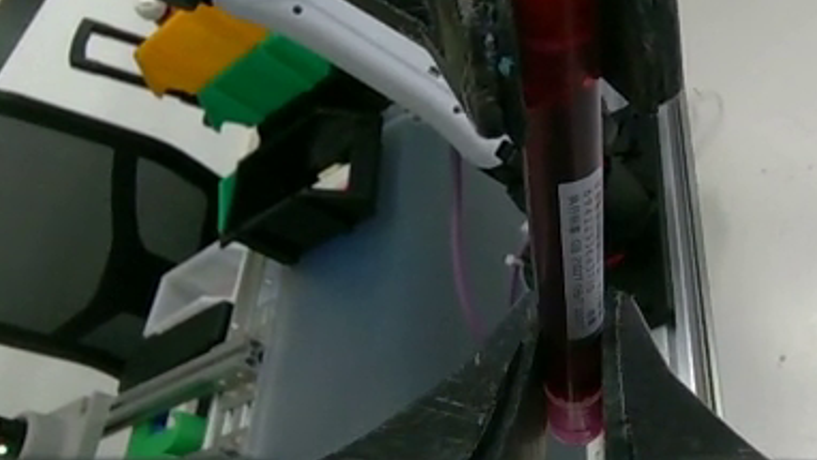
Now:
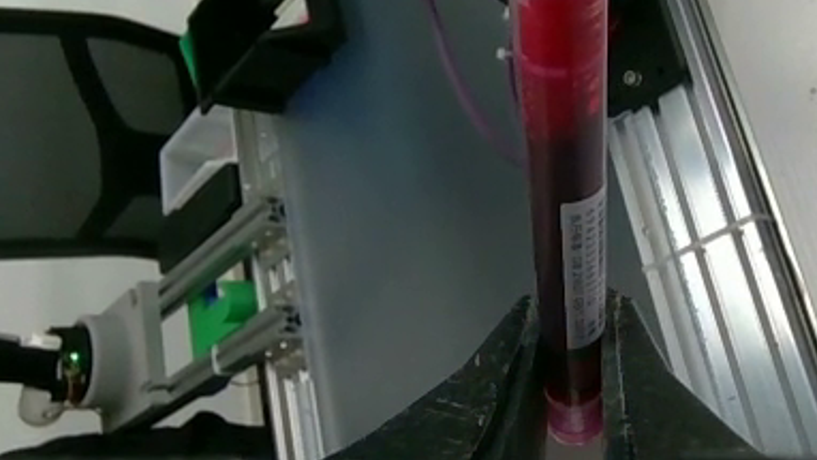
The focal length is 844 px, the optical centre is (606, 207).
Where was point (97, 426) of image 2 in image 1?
out of view
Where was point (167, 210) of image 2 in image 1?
[148, 333]
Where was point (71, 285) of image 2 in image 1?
[27, 379]
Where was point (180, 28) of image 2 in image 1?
[226, 170]
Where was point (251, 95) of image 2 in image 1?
[271, 241]
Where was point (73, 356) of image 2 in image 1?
[0, 449]
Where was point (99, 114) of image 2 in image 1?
[121, 227]
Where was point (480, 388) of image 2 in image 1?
on the gripper
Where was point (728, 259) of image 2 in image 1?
out of view
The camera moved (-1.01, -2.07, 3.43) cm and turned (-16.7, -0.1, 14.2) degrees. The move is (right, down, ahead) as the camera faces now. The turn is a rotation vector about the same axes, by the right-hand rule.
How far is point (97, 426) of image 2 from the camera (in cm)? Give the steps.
Match in image 1: out of view, so can't triangulate
Estimated depth ≈ 104.9 cm
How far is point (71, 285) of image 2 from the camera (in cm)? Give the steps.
Match in image 1: (27, 379)
Lens distortion: too large to triangulate
Estimated depth ≈ 176.5 cm
